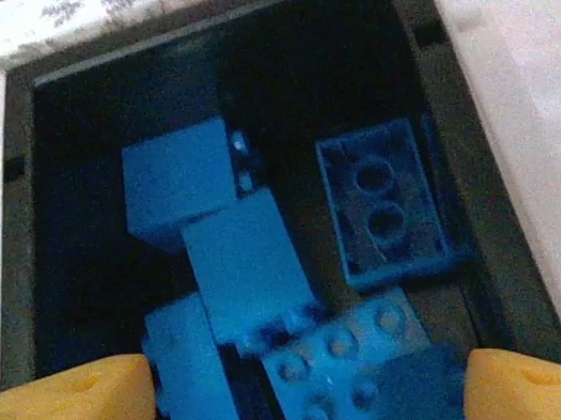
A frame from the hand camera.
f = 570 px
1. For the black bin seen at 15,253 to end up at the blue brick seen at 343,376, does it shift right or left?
right
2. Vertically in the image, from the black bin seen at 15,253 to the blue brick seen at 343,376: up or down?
down
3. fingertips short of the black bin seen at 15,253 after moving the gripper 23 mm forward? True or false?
True
